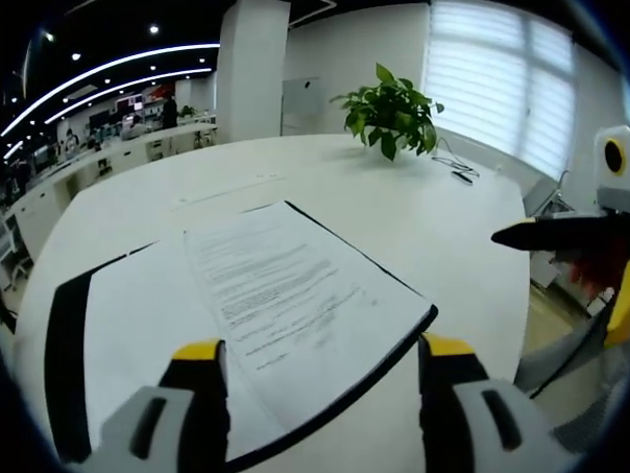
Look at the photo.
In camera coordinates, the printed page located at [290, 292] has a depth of 0.216 m.
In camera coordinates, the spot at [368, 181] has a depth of 0.543 m.
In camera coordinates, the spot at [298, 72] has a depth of 2.874 m.
